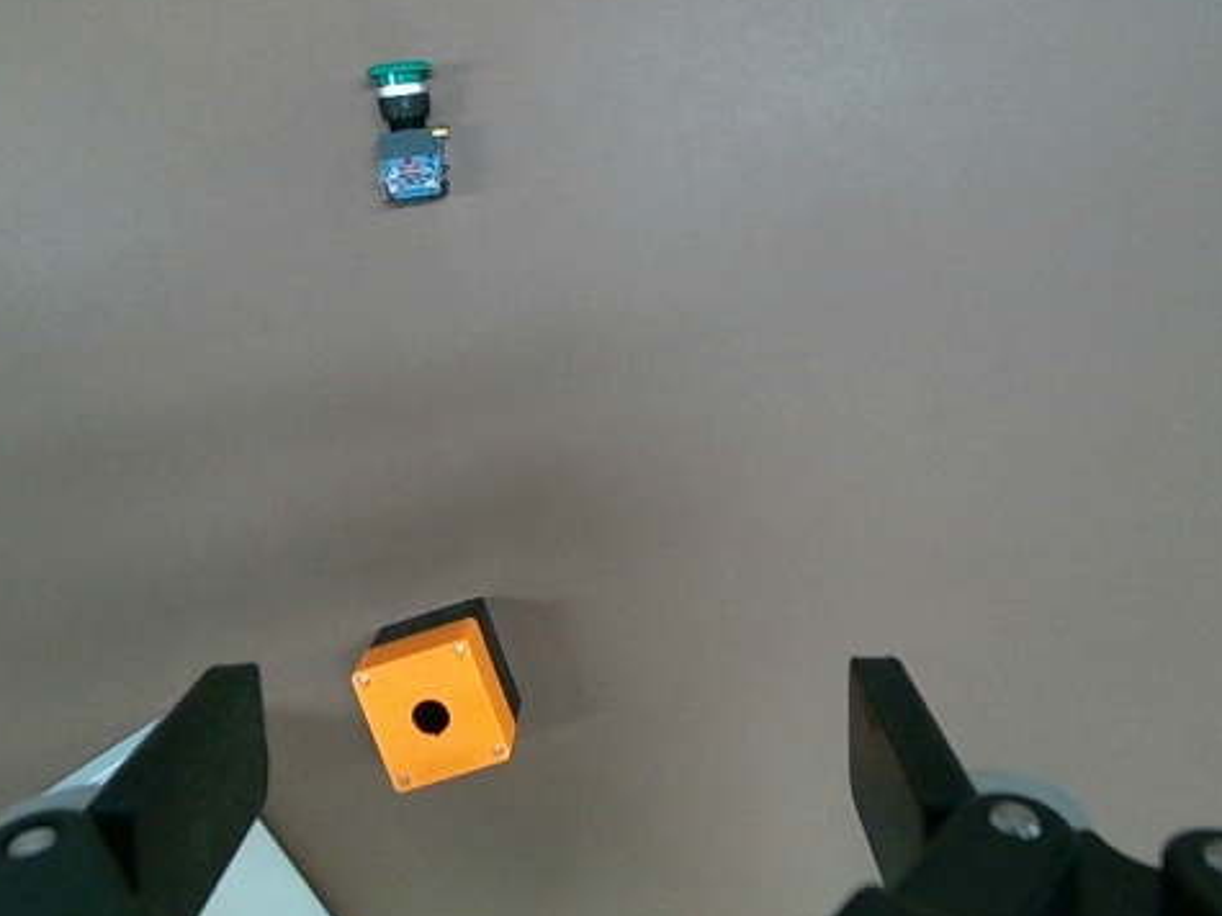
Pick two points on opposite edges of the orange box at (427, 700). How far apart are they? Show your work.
Real size ≈ 8.3 cm
Endpoints: (369, 722), (507, 672)
Size in the image = √((507 − 369)² + (722 − 672)²) = 147 px
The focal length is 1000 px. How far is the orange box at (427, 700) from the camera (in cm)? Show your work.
Distance = focal length × real size / size in the image = 1000 × 8.3 / 147 = 56.5 cm
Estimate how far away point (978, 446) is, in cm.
61.0
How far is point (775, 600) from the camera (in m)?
0.626
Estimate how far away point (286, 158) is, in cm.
59.3
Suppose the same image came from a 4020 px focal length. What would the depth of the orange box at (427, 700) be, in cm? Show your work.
Distance = focal length × real size / size in the image = 4020 × 8.3 / 147 = 227.0 cm
